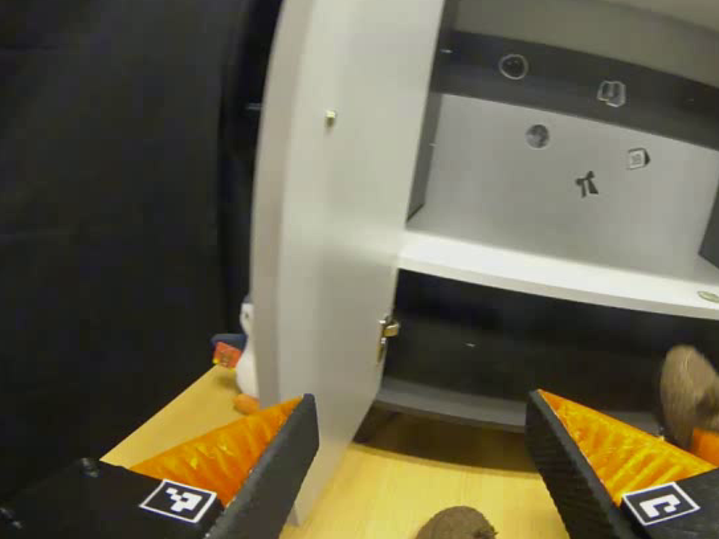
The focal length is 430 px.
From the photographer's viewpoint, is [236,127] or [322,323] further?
[236,127]

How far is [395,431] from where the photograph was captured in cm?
54.7

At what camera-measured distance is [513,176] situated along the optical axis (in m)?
0.608

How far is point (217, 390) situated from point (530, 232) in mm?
569

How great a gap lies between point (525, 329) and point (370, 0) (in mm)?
591

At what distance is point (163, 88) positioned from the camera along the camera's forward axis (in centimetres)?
69.5

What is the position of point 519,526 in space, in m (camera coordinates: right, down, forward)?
(0.163, 0.349, 0.382)

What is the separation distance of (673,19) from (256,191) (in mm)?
714

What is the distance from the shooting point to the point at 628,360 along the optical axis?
0.533m

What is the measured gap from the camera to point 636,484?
2.97 inches

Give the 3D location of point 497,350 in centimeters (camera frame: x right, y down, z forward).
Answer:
(19.2, 13.5, 57.3)

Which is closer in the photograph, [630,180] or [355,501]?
[355,501]

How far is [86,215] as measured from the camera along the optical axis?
0.631 meters

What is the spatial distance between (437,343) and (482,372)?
88 millimetres

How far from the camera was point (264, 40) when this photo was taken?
80.5cm

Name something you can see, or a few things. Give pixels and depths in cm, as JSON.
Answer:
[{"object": "tall white shoe cabinet", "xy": [580, 187], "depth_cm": 58.2}, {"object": "pale wooden floor", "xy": [368, 517], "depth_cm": 40.3}]

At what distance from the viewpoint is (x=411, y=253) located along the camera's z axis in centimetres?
42.8

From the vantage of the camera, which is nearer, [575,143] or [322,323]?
[322,323]
